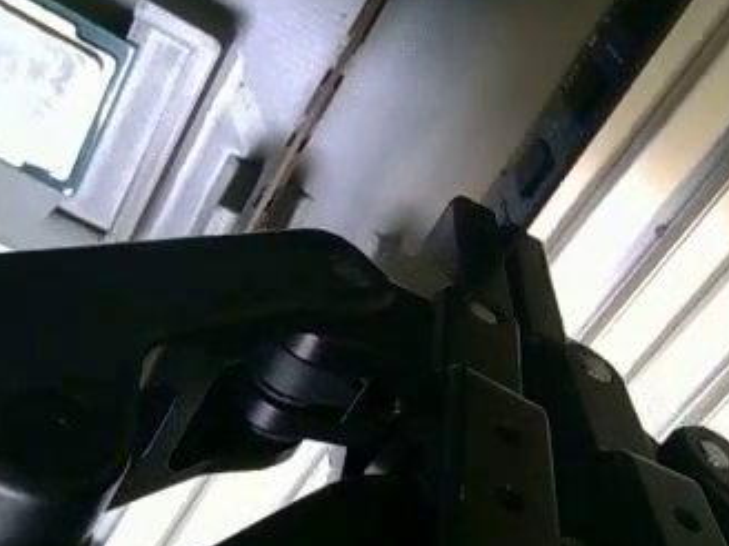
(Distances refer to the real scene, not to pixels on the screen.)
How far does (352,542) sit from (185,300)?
0.031 meters

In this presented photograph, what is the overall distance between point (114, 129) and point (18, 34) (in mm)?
24

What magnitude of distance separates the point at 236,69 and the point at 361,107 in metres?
0.027

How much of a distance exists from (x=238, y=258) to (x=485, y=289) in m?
0.040

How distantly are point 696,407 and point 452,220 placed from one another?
0.373 feet

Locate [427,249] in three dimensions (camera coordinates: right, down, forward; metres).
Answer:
(0.012, -0.004, 0.158)

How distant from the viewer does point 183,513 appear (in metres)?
0.257

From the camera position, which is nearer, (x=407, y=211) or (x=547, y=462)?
(x=547, y=462)

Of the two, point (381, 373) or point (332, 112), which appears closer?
point (381, 373)

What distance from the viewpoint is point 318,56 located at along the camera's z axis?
0.183m

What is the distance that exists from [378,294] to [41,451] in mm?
51

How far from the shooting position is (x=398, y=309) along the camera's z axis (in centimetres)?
11.3

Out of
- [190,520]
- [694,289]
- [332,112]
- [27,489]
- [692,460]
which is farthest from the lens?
[190,520]

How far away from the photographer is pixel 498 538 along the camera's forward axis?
0.074 metres

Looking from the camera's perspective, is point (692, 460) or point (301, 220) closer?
point (692, 460)

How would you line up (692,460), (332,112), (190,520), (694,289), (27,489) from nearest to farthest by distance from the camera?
(27,489), (692,460), (332,112), (694,289), (190,520)

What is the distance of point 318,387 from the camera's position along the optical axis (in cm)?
10.8

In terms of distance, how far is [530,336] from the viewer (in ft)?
0.394

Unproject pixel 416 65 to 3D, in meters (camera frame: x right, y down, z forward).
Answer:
(0.011, -0.043, 0.181)

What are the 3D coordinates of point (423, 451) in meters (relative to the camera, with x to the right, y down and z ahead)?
(0.006, 0.018, 0.090)

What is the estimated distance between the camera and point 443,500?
0.250ft

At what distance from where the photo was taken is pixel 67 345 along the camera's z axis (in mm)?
82

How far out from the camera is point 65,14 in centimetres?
17.6
